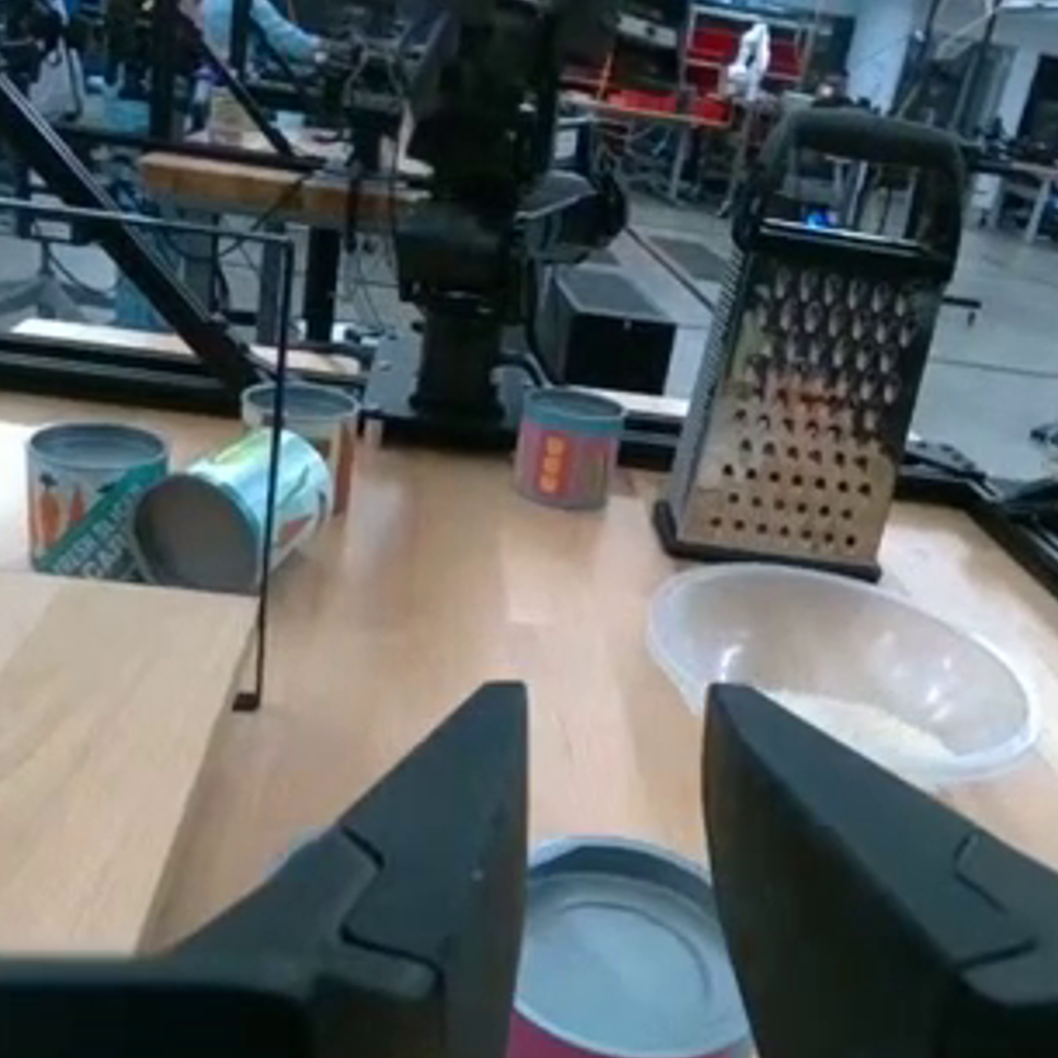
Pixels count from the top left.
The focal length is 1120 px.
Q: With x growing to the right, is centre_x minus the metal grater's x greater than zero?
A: no
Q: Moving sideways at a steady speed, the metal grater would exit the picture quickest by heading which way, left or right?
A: right
